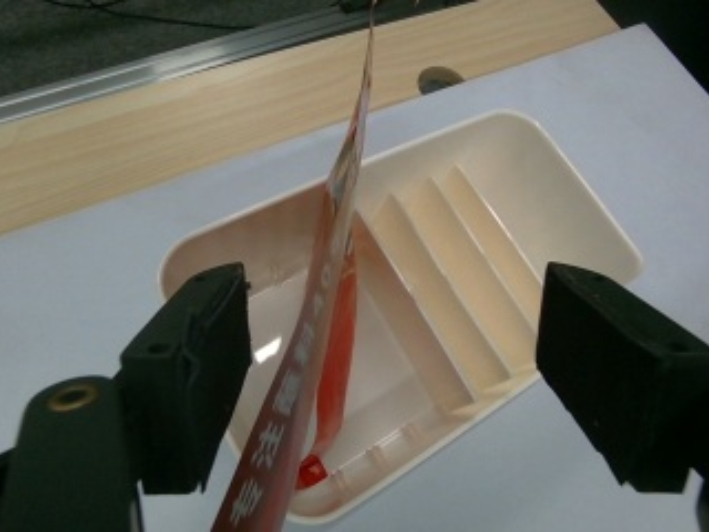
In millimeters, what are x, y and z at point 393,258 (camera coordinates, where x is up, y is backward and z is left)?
(4, -264, -21)

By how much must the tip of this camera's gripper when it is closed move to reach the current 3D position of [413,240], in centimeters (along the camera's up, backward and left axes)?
(2.2, -16.2, -2.5)

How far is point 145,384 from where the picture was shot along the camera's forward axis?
69mm

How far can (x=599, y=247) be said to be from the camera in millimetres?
283

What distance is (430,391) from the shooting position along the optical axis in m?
0.294

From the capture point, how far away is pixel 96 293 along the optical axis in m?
0.288

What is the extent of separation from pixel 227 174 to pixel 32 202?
0.132 metres

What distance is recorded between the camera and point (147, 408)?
0.228 ft

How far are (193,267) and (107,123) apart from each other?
19.4 centimetres

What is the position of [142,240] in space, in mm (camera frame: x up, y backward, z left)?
(16, -307, 136)

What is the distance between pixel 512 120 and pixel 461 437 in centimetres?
19.7

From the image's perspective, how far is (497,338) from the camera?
27.7 cm

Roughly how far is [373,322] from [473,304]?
66 mm

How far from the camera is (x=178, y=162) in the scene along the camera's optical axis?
0.356 metres

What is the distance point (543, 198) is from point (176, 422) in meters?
0.280

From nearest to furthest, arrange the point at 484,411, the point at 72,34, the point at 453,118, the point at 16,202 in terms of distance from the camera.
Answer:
1. the point at 484,411
2. the point at 16,202
3. the point at 453,118
4. the point at 72,34

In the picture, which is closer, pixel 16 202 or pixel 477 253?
pixel 477 253

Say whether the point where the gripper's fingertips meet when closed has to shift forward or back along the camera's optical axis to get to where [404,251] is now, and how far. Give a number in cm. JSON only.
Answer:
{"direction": "forward", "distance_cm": 16.8}

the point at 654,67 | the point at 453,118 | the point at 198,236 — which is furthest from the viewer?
the point at 654,67

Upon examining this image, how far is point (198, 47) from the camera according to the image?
3.934 feet

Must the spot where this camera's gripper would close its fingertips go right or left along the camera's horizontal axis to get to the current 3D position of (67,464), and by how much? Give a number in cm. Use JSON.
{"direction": "left", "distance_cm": 4.1}

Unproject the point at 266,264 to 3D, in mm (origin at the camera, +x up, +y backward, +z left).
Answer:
(1, -284, 52)

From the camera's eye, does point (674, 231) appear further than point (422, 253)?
Yes

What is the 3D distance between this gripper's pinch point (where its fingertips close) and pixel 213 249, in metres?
0.145

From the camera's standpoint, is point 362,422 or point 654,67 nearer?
point 362,422

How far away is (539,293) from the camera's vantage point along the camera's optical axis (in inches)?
10.95

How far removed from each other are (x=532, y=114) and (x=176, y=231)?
1.014 feet
